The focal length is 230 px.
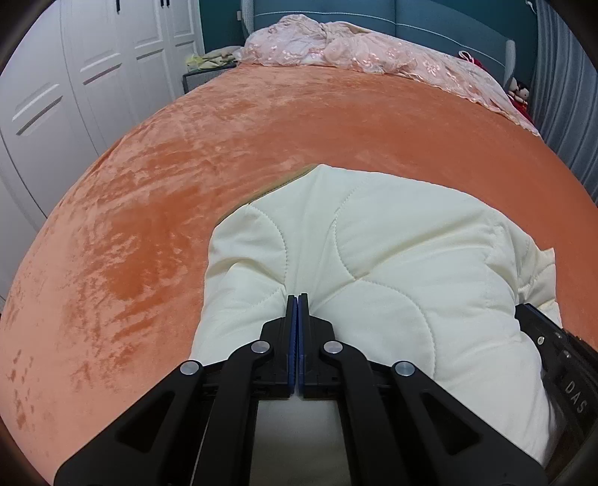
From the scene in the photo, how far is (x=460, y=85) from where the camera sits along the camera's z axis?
2.403ft

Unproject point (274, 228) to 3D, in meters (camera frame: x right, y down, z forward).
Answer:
(-0.016, -0.009, 0.147)

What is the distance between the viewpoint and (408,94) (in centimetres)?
55.2

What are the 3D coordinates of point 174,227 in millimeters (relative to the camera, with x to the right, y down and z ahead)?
(-122, -15, 202)

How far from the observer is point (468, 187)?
24.6 centimetres

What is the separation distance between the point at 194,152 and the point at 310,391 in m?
0.332

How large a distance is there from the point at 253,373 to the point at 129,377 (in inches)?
5.14

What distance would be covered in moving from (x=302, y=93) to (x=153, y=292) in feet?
1.757

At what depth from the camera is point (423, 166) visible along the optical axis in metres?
0.272

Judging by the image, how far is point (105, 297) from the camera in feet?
0.491

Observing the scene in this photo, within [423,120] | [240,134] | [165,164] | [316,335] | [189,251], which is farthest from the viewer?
[423,120]

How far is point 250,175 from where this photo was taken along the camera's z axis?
25.3 cm

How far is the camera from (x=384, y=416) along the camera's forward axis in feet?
0.148

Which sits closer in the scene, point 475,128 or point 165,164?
point 165,164

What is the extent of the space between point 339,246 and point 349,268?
0.015m

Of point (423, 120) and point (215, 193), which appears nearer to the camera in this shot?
point (215, 193)

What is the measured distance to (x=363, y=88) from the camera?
0.550m

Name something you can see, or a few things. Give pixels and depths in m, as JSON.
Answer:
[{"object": "orange bed", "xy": [150, 209], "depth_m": 0.218}]
